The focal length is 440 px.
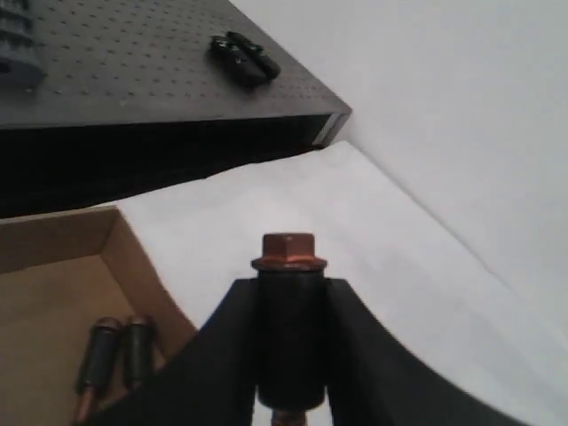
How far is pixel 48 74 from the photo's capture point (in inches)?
15.59

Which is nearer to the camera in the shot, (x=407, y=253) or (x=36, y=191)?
(x=36, y=191)

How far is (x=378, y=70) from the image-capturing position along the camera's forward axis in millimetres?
749

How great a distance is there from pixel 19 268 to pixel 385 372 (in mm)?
307

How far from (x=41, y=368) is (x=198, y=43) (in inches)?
19.41

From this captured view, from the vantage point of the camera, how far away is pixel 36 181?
0.38 meters

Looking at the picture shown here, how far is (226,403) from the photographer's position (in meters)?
0.07

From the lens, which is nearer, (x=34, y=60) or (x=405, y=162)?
(x=34, y=60)

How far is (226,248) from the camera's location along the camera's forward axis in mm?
437

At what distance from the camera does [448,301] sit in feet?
1.92

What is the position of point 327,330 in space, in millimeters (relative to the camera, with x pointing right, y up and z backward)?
(10, -32, -104)

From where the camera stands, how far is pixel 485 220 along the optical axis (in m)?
0.70

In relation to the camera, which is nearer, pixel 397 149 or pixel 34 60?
pixel 34 60

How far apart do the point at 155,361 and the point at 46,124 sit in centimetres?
20.2

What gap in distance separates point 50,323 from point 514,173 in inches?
24.90

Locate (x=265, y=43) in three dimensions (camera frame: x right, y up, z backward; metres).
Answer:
(-0.035, 0.281, -0.818)

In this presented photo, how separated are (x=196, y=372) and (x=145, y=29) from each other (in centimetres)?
58.0

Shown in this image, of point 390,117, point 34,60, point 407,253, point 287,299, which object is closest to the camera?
point 287,299

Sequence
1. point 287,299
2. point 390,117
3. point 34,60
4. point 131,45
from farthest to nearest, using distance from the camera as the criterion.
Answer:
point 390,117
point 131,45
point 34,60
point 287,299

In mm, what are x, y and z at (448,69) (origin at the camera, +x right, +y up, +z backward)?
(253, 192, -681)

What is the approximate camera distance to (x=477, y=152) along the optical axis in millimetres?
686

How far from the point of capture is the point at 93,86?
419 millimetres

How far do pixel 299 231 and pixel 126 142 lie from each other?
219 mm
